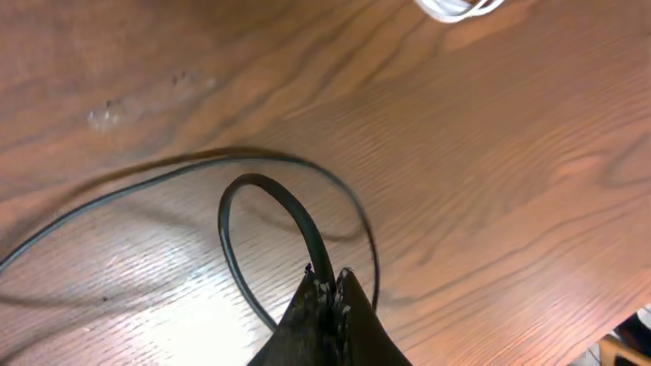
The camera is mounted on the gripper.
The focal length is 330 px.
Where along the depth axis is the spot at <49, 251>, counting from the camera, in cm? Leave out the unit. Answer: 21.2
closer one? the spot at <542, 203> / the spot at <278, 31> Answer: spot at <278, 31>
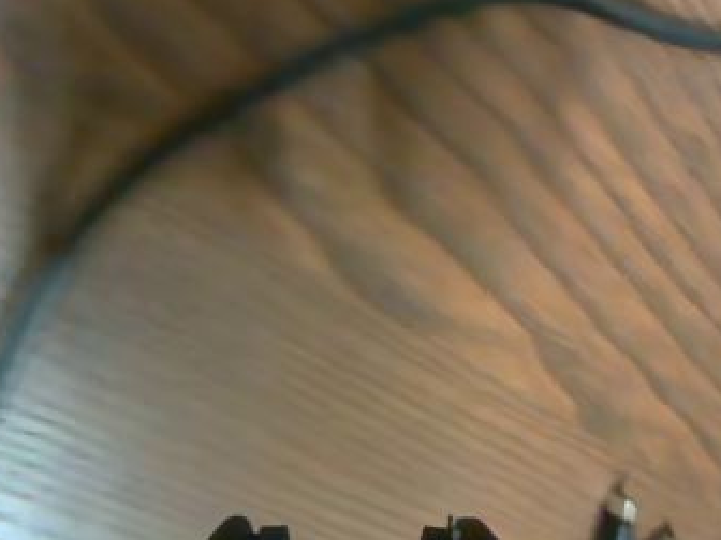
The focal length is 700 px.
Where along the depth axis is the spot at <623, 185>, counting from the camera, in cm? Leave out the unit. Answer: 17.8
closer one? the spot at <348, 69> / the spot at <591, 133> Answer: spot at <348, 69>
